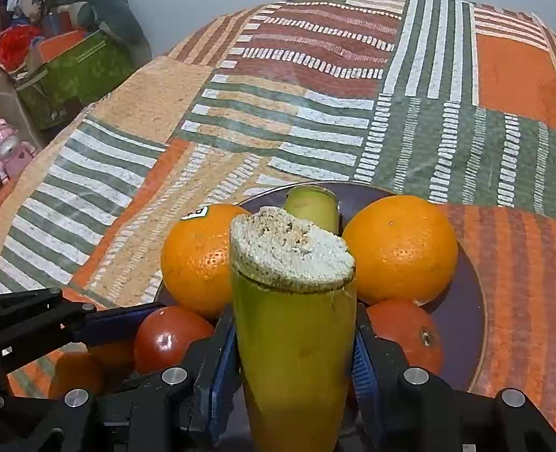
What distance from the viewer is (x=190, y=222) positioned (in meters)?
0.179

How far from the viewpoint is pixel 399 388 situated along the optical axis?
71 mm

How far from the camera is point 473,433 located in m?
0.058

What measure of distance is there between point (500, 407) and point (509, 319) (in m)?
0.120

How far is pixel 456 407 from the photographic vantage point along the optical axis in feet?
0.196

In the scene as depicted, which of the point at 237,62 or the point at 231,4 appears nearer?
the point at 237,62

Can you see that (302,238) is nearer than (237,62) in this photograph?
Yes

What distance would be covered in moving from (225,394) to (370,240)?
0.105m

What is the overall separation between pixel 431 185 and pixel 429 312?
143 mm

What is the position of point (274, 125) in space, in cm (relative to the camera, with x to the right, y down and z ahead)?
(-0.4, -10.5, 33.8)

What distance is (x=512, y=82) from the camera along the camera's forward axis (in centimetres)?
27.9

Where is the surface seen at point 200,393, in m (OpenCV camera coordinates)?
(-0.019, 0.041, 0.072)

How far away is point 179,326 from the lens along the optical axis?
15.0 centimetres

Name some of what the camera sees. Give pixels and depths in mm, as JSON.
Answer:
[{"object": "small orange fruit", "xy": [79, 371], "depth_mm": 161}, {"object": "thick yellow-green cut stalk", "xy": [296, 361], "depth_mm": 84}]

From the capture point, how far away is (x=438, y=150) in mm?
271

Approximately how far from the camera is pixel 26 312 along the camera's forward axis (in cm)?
13.0

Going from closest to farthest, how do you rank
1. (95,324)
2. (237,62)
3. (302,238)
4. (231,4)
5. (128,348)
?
(302,238)
(95,324)
(128,348)
(237,62)
(231,4)

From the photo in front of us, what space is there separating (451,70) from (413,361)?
33.4 cm
